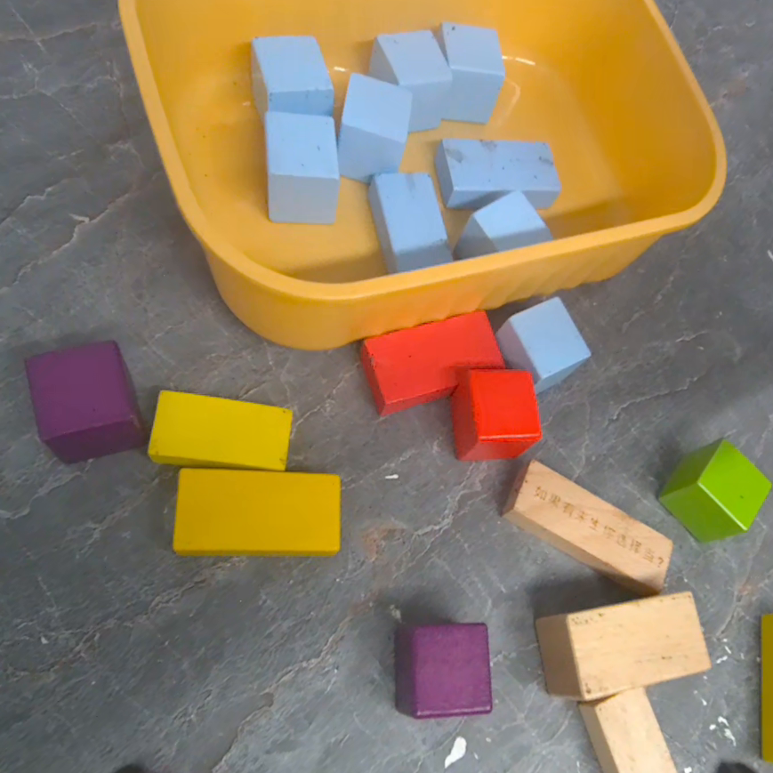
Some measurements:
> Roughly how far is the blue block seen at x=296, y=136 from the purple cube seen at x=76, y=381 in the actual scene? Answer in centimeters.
The distance is about 12.9 centimeters.
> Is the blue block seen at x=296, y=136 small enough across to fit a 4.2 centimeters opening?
yes
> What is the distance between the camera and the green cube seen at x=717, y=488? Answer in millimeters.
It's about 264 millimeters away.
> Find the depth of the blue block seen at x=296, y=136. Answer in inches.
About 9.9 inches.
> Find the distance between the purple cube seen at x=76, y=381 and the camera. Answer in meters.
Its depth is about 0.204 meters.
